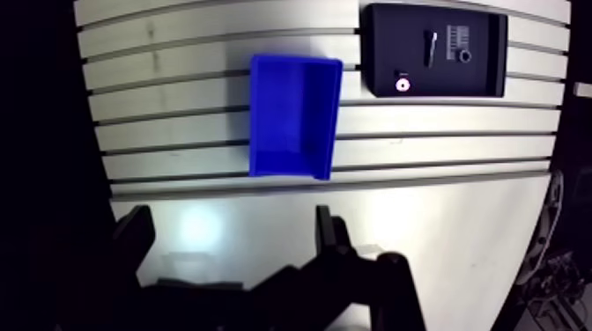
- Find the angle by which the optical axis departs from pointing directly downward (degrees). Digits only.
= 22
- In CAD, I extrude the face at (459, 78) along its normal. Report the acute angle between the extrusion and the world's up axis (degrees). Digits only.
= 3
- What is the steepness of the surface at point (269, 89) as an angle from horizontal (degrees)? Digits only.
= 2
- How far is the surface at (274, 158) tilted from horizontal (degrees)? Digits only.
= 69
